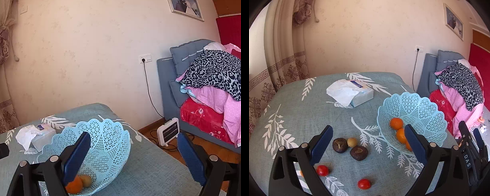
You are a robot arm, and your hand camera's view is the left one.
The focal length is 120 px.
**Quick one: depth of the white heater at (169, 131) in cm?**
121.5cm

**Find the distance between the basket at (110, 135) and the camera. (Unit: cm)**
28.3cm

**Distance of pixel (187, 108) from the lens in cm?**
119.7cm

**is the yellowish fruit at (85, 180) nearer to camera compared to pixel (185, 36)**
Yes

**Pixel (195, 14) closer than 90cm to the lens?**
No

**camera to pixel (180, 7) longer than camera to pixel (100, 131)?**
Yes

